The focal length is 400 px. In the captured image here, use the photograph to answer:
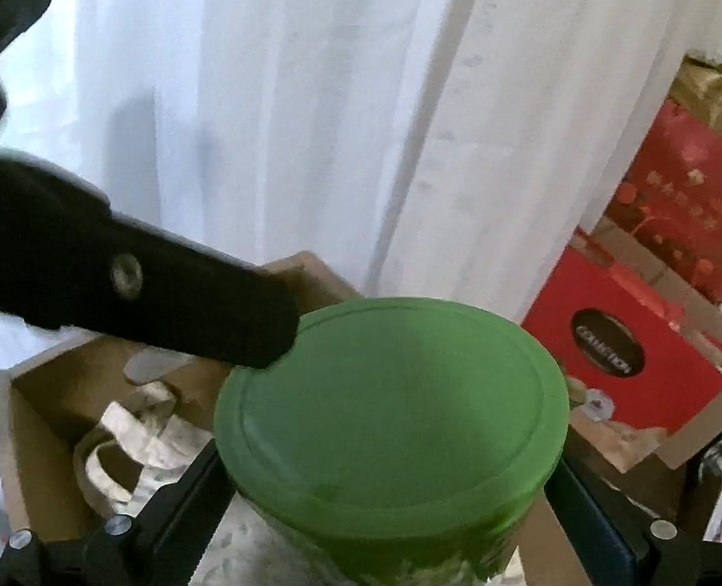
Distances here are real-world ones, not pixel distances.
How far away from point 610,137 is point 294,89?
0.26 m

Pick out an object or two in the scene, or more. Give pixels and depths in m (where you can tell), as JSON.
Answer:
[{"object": "open cardboard box", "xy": [24, 420]}, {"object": "green lid", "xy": [395, 400], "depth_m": 0.098}, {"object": "white printed cloth bag", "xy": [144, 445], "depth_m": 0.182}]

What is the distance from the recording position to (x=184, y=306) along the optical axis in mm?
54

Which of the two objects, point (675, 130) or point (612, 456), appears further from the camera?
point (612, 456)

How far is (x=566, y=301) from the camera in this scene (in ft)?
1.54

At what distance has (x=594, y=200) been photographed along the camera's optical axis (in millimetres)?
472

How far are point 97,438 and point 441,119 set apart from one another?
290mm

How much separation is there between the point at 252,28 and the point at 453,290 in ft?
0.71

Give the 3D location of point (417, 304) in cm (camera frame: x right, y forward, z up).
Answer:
(1.9, 13.1, -0.4)

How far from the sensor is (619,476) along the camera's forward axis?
0.46 metres

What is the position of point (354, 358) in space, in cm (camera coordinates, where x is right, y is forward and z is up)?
(-0.2, 11.5, -1.9)

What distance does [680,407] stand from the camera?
0.37 metres

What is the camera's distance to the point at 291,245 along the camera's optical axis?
28.6 cm

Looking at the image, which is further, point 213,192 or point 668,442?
point 668,442

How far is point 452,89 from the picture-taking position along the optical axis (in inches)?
7.30

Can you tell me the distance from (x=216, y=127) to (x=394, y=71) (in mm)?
118

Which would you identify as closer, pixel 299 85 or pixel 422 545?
pixel 422 545

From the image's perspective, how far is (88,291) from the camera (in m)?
0.04
